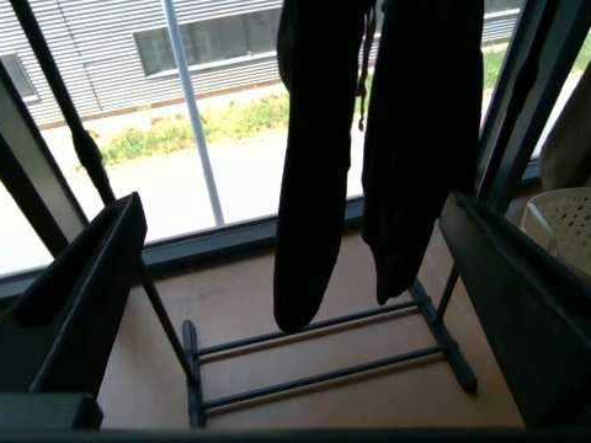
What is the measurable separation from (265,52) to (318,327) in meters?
0.839

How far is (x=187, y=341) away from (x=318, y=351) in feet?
1.299

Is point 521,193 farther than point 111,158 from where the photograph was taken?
Yes

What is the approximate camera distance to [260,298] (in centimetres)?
133.1

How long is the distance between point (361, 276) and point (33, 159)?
1068 mm

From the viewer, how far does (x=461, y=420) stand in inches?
41.70

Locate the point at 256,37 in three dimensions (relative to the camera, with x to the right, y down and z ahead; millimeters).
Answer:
(-110, -514, 1098)

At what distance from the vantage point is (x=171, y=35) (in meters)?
1.021

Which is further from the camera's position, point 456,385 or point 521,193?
point 521,193

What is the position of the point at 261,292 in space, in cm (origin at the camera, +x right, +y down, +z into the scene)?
(-11.8, 23.8, 134.8)

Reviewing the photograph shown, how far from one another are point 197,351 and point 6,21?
991 millimetres

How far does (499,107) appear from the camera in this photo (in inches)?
53.95

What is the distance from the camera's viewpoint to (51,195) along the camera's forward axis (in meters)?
1.065

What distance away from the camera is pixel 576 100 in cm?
125.9

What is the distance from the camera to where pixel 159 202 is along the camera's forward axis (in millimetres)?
1365

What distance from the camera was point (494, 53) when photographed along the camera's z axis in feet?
4.165

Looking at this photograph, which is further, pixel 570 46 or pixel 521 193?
pixel 521 193

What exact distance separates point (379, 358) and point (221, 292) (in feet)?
1.814

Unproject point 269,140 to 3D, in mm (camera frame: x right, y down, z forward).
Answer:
(-93, -275, 1344)

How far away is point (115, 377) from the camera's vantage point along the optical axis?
3.764ft

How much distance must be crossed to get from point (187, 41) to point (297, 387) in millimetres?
997
